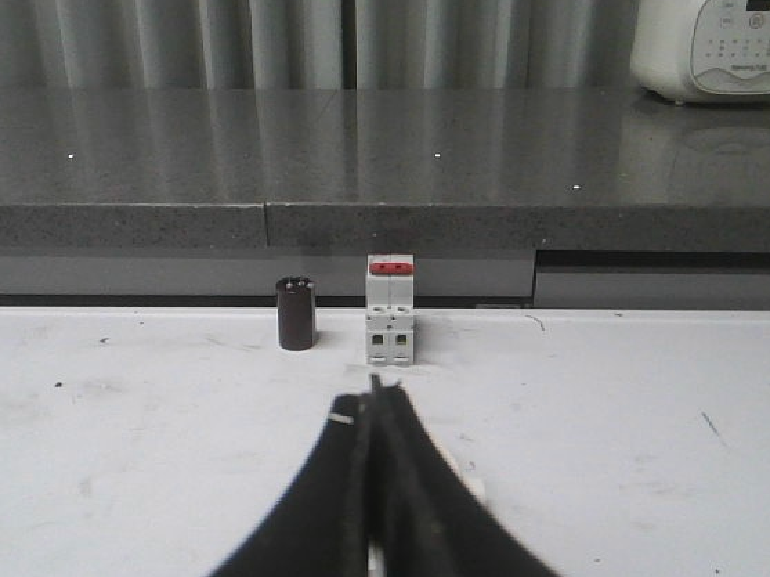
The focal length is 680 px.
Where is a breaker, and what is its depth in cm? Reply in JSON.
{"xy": [390, 271], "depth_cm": 49.8}
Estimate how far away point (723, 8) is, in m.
0.857
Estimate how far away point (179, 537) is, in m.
0.357
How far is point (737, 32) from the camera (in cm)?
86.6
